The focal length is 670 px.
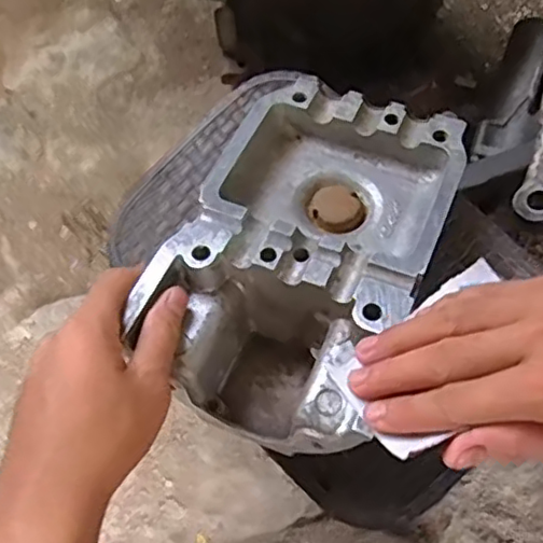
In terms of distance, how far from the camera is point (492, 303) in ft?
0.94

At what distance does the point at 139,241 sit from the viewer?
1.492 feet

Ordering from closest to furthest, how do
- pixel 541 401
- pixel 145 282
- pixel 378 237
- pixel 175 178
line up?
1. pixel 541 401
2. pixel 145 282
3. pixel 378 237
4. pixel 175 178

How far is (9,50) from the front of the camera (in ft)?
2.69

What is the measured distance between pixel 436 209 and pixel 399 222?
3.2cm

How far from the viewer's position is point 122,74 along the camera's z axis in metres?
0.80

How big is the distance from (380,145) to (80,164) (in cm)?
47.5

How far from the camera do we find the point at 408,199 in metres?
0.41

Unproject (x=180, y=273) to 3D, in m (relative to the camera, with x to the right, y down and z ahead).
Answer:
(-0.050, 0.001, 0.370)

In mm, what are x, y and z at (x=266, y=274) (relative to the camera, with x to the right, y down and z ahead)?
(-3, 1, 363)

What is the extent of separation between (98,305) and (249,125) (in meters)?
0.16

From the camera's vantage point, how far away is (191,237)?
14.55 inches

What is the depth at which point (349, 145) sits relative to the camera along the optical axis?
42.6 centimetres

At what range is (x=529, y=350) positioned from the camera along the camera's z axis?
261mm

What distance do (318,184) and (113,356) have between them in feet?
0.57

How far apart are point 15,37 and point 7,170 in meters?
0.18

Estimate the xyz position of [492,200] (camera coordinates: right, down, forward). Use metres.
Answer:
(0.209, -0.067, 0.627)

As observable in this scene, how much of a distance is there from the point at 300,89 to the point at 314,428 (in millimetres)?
216

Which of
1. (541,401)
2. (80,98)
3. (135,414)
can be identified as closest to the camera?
(541,401)

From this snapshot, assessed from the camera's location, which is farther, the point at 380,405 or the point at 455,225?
the point at 455,225

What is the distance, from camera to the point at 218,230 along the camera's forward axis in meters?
0.37

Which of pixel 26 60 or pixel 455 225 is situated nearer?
pixel 455 225

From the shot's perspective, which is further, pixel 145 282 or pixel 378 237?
pixel 378 237
